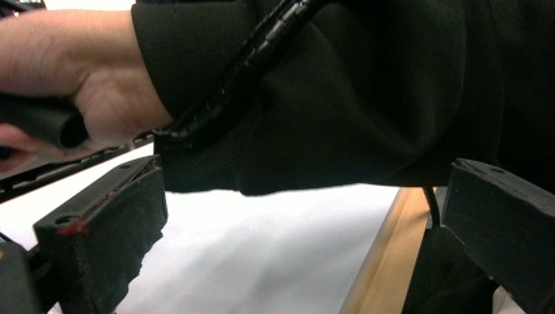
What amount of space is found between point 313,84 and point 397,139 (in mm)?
55

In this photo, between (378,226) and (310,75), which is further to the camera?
(378,226)

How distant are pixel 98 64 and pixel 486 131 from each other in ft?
0.735

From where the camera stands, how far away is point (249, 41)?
14.0cm

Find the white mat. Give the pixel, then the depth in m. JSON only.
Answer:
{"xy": [262, 249], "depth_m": 0.303}

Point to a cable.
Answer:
[242, 72]

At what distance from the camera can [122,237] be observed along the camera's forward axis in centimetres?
7.0

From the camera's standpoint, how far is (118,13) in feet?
0.477

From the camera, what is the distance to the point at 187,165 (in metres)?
0.161

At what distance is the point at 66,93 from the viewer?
0.146m

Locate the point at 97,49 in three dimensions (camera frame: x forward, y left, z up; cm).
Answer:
(13.9, 8.9, 5.4)

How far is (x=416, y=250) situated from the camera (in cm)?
29.4

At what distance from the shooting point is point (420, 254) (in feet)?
0.956

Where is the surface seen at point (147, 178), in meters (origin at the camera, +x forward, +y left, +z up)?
(0.080, 0.037, -0.006)

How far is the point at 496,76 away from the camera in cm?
16.6

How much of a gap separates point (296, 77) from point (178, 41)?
6.2 centimetres

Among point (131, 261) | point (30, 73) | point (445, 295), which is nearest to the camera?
point (131, 261)

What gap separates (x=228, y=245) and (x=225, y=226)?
0.107 feet

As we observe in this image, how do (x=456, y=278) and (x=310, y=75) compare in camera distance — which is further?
(x=456, y=278)
